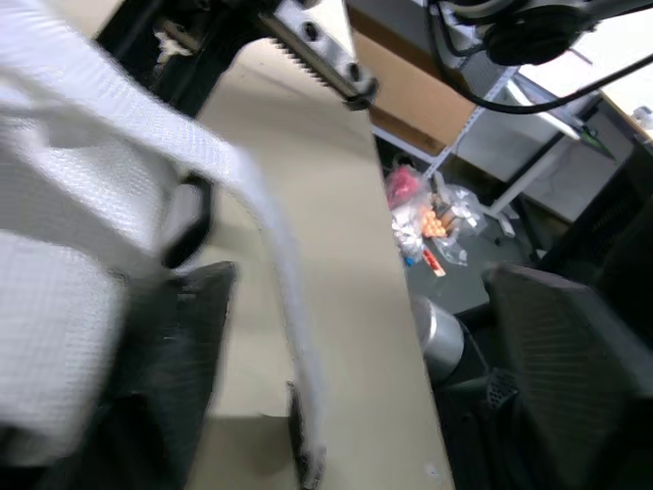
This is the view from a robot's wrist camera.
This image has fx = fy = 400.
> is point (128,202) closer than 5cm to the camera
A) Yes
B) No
B
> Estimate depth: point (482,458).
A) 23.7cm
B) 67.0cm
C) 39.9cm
A
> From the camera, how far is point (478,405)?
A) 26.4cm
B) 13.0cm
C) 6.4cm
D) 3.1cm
A
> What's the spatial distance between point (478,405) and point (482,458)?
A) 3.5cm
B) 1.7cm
A
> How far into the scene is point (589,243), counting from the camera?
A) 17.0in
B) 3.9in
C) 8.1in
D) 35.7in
A
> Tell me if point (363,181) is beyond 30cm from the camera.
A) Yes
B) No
B
